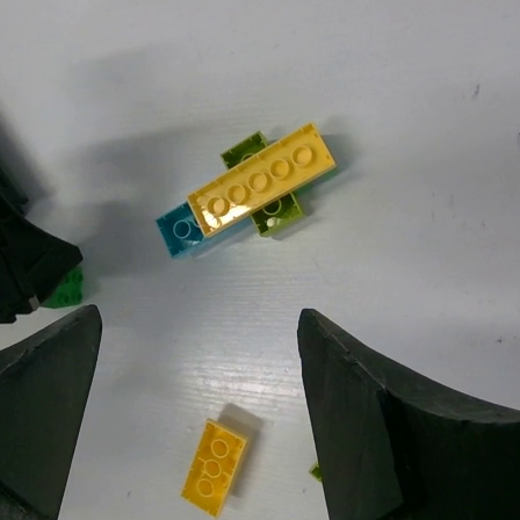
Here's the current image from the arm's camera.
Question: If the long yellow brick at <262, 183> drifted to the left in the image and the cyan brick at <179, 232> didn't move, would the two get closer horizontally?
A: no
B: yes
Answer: B

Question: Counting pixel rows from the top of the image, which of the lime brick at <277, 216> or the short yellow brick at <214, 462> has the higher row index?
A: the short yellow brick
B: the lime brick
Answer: A

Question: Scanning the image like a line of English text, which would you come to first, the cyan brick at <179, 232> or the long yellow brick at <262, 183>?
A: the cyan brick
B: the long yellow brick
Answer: A

